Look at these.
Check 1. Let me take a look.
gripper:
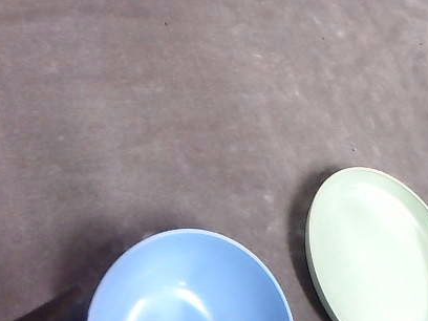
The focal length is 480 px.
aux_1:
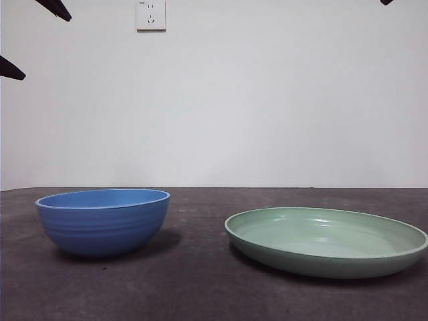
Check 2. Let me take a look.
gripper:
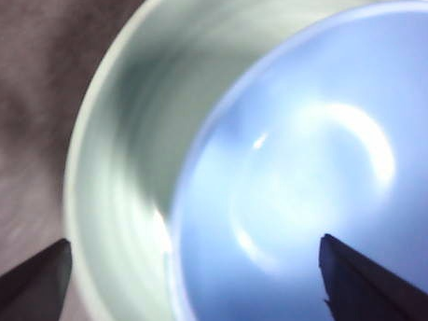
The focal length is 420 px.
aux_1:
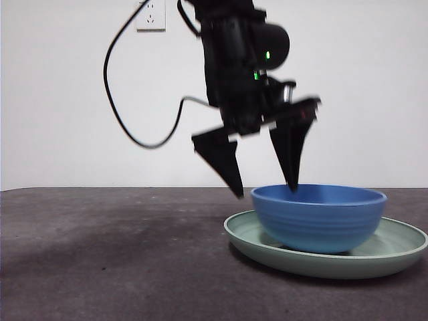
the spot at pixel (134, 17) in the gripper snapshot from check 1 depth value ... 462 mm
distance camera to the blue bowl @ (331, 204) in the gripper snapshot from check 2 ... 189 mm
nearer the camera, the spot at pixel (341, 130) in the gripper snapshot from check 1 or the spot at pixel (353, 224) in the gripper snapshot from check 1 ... the spot at pixel (353, 224) in the gripper snapshot from check 1
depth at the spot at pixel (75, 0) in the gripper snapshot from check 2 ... 153 mm
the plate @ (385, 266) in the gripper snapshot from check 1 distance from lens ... 452 mm
